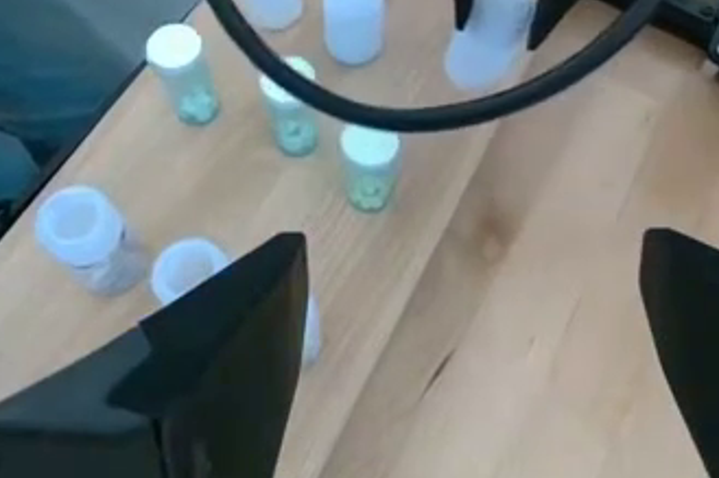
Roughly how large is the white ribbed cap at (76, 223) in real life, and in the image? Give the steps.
Actual size: about 3.7 cm
Edge pixels: (49, 196), (109, 257)
Apparent size = sqrt((109 - 49)^2 + (257 - 196)^2) = 86 px
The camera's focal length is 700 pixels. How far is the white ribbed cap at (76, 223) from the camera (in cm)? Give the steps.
Distance from the camera = focal length * actual size / apparent size = 700 * 3.7 / 86 = 30.1 cm
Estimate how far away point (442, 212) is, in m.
0.384
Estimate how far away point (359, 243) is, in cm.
37.3
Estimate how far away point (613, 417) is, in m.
0.382
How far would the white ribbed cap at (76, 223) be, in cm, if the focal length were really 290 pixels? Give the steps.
Distance from the camera = focal length * actual size / apparent size = 290 * 3.7 / 86 = 12.5 cm
